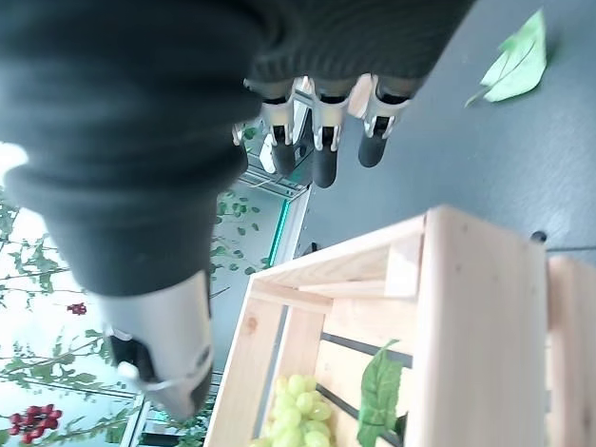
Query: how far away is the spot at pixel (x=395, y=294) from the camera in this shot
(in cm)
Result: Approximately 8.8 cm.
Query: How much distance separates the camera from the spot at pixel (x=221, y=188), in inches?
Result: Roughly 2.4 in.
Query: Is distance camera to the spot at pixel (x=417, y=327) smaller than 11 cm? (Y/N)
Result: Y.
